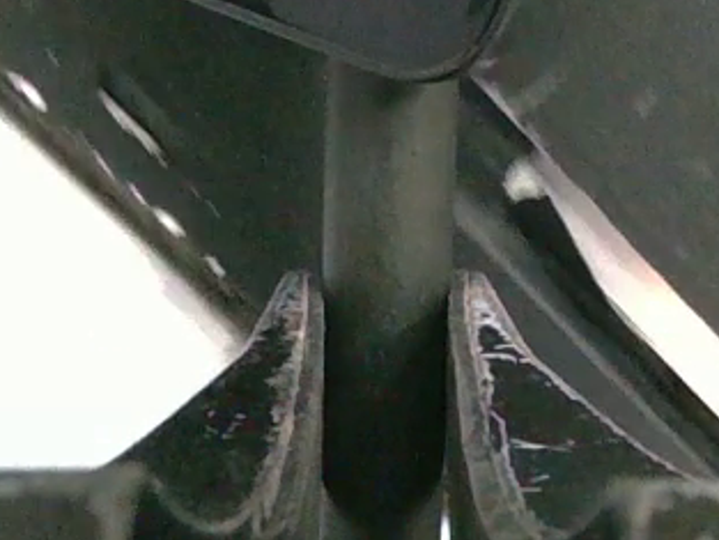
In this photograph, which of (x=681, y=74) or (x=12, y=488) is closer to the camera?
(x=12, y=488)

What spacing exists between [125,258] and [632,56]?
0.099m

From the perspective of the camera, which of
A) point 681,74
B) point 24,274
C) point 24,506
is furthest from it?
point 24,274

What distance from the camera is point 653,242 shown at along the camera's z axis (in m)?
0.172

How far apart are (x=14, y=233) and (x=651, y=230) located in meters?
0.116

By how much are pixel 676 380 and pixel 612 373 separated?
12mm

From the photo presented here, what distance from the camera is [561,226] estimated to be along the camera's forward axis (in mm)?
173

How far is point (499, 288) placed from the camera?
182 millimetres

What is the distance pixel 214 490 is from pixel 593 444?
0.032 m

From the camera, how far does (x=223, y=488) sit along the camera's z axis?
2.97 inches

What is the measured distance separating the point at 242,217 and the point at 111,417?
0.171 feet

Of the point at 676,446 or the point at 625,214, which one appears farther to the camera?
the point at 676,446

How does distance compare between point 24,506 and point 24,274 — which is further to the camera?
point 24,274

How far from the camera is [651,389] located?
0.618ft

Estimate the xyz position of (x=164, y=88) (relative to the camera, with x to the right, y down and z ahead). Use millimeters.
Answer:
(-33, -32, 170)

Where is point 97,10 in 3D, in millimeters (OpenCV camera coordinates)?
(-44, -44, 165)

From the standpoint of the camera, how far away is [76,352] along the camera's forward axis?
0.641ft

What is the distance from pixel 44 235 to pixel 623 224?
10.5 centimetres

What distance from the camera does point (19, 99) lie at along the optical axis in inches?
6.85

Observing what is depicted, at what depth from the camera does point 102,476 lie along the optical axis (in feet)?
0.120

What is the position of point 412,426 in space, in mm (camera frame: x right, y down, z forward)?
(7, 19, 124)

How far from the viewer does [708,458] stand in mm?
195

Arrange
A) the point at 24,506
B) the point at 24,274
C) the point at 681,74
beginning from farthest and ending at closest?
the point at 24,274 > the point at 681,74 > the point at 24,506
